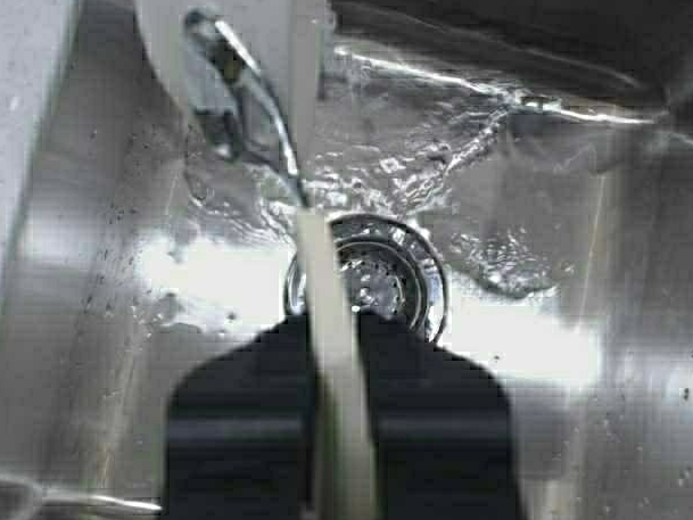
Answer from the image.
[INFO] the drain located at 380,279 camera depth: 480 mm
[INFO] depth to the spot at 266,274: 478 mm
[INFO] measured distance the drain located at 380,279 to the spot at 368,221: 39 mm
